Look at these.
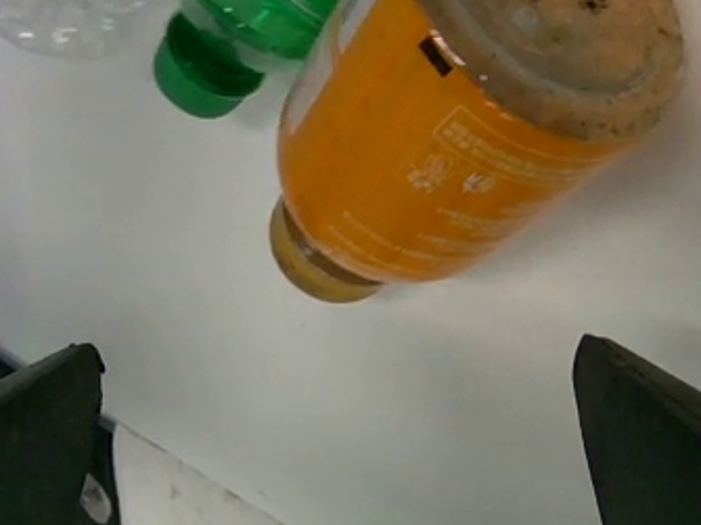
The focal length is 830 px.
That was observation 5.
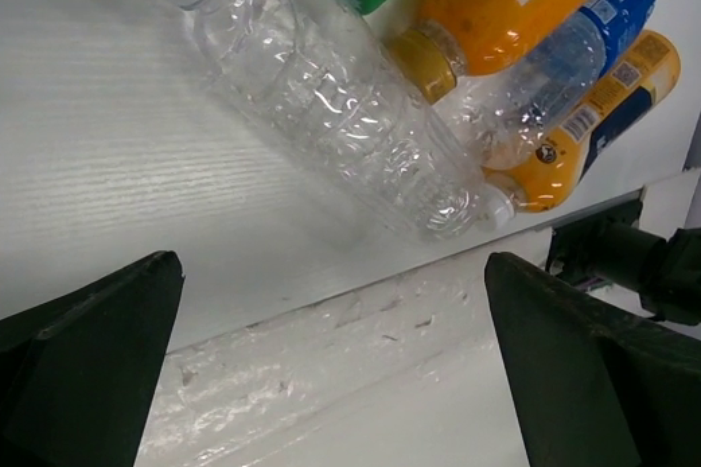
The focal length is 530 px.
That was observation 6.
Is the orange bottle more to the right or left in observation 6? right
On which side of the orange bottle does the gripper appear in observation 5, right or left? left
